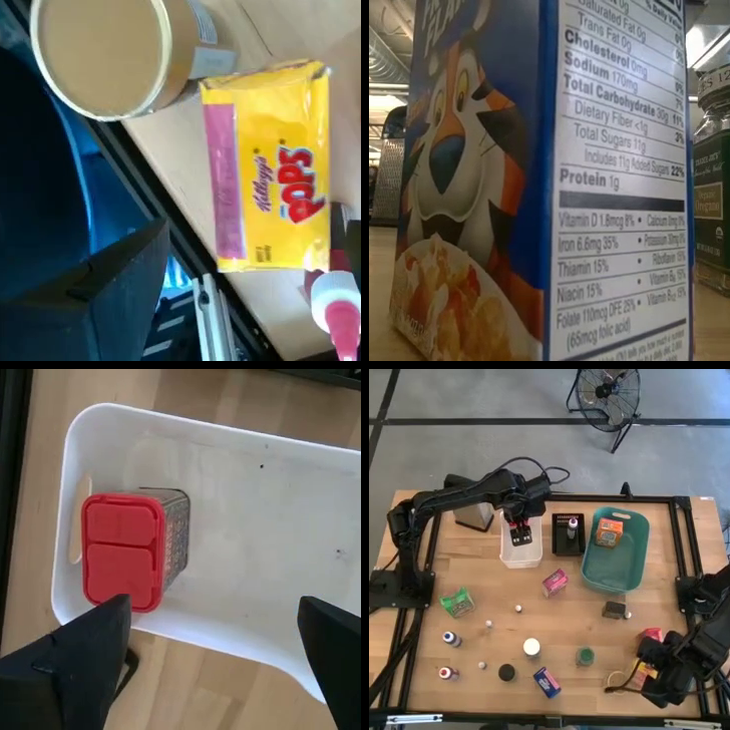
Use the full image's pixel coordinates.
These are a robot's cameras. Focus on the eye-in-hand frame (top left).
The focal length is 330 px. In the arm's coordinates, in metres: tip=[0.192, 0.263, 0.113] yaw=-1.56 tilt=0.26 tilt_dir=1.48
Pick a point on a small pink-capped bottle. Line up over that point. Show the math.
Small pink-capped bottle: pixel (337, 307)
Going straight down, the gripper lands at: (292, 149)
Offset right in the image ≈ 0.031 m
Offset up in the image ≈ -0.043 m
Image right, in the arm's axes = (cos(yaw), sin(yaw)) = (cos(-1.56), sin(-1.56)) = (0.011, -1.000)
Image up, in the arm's axes = (-sin(yaw), cos(yaw)) = (1.000, 0.011)
Move = offset right × image right + offset up × image up = 0.031 × (0.011, -1.000) + (-0.043) × (1.000, 0.011) = (-0.043, -0.031) m
Target = tip + move = (0.192, 0.263) + (-0.043, -0.031) = (0.149, 0.232) m
Distance to move = √((-0.043)² + (-0.031)²) = 0.053 m
Lined up already (within 0.02 m)? 0.053 ≥ 0.02, so no
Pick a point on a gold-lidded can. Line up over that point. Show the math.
Gold-lidded can: pixel (106, 50)
Going straight down, the gripper lands at: (292, 149)
Offset right in the image ≈ -0.063 m
Offset up in the image ≈ 0.059 m
Image right, in the arm's axes = (cos(yaw), sin(yaw)) = (cos(-1.56), sin(-1.56)) = (0.011, -1.000)
Image up, in the arm's axes = (-sin(yaw), cos(yaw)) = (1.000, 0.011)
Move = offset right × image right + offset up × image up = -0.063 × (0.011, -1.000) + 0.059 × (1.000, 0.011) = (0.058, 0.064) m
Target = tip + move = (0.192, 0.263) + (0.058, 0.064) = (0.250, 0.327) m
Distance to move = √(0.058² + 0.064²) = 0.086 m
Lined up already (within 0.02 m)? 0.086 ≥ 0.02, so no
